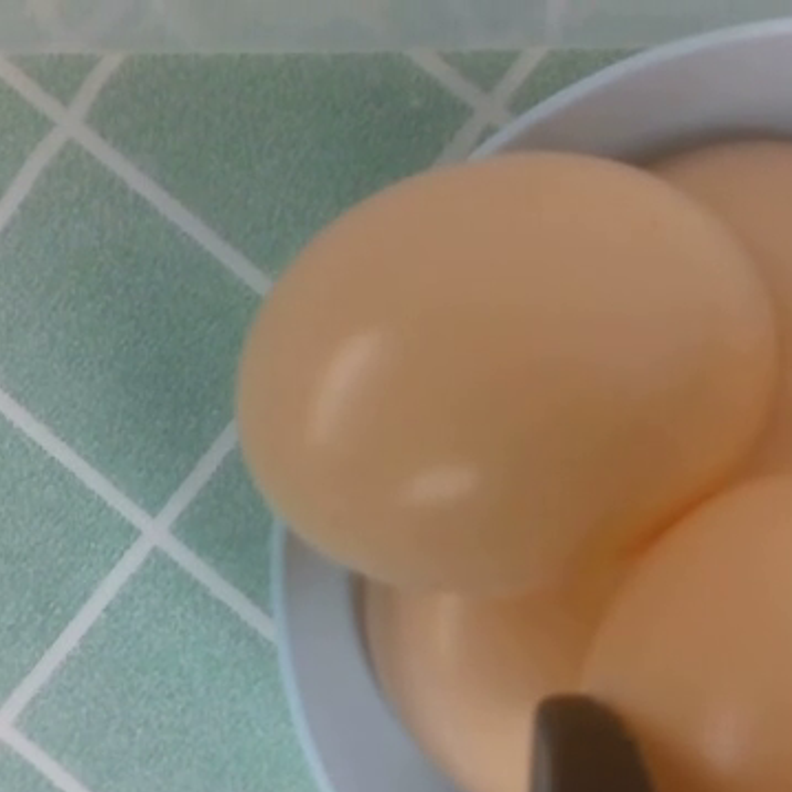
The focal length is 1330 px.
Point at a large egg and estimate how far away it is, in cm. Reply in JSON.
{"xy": [512, 362], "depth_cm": 12.3}
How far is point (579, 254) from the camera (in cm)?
12.5
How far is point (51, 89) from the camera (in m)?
0.202
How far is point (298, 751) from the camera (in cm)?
20.4
